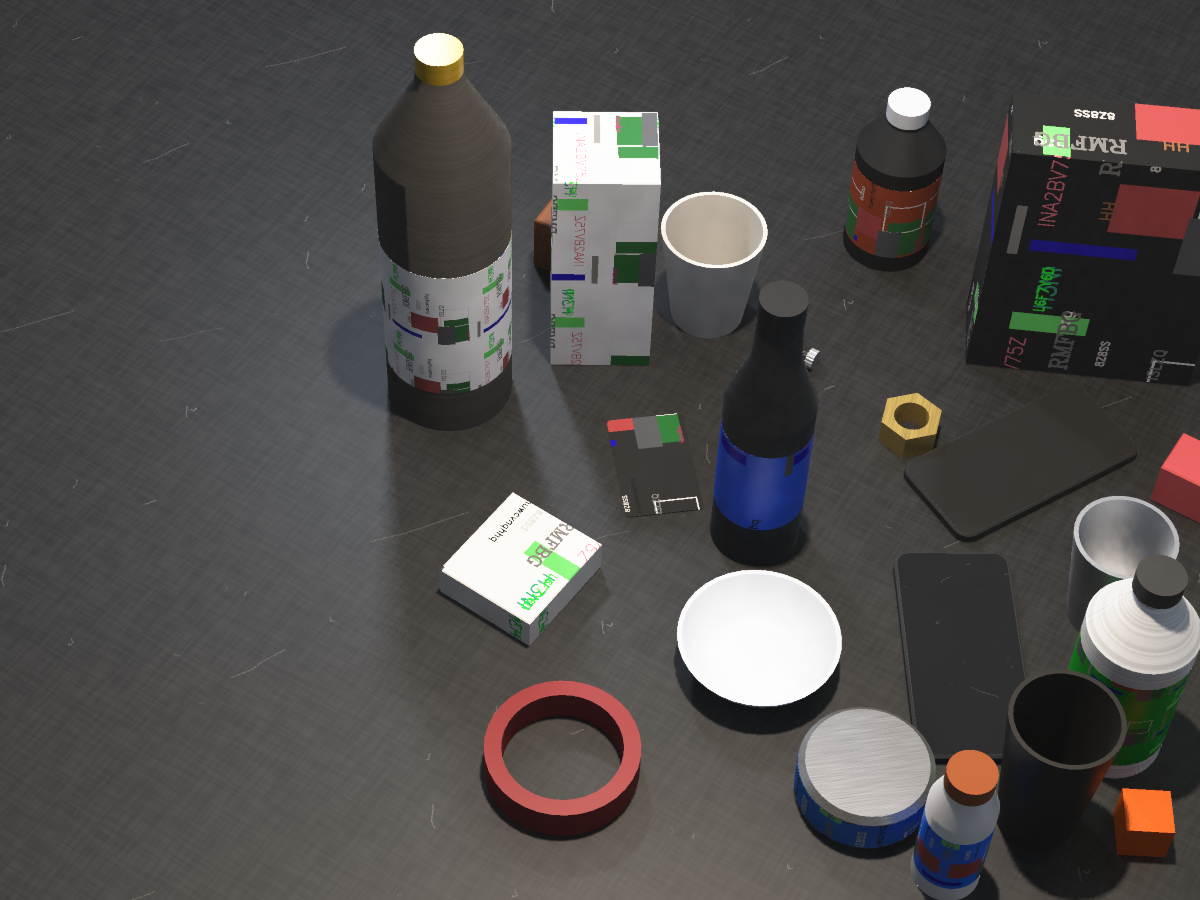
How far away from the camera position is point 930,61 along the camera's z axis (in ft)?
6.274

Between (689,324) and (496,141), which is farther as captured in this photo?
(689,324)

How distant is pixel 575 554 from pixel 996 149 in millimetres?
531

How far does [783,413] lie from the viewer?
4.838ft

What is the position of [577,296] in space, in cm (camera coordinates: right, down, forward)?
(-1.6, -10.6, 164.1)

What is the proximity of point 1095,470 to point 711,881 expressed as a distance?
0.420 metres

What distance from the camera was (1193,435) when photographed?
65.81 inches

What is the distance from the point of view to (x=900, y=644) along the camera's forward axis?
1.552m

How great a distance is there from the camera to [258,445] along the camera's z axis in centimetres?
164.3

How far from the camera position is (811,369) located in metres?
1.697

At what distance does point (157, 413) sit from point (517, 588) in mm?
304

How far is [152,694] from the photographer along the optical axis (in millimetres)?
1512

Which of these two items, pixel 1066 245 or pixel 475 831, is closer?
pixel 475 831

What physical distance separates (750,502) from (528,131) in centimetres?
44.7

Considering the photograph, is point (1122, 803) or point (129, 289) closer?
point (1122, 803)

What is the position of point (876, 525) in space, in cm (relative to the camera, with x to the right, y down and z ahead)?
(18.8, 5.1, 161.4)

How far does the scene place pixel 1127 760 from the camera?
1476 mm
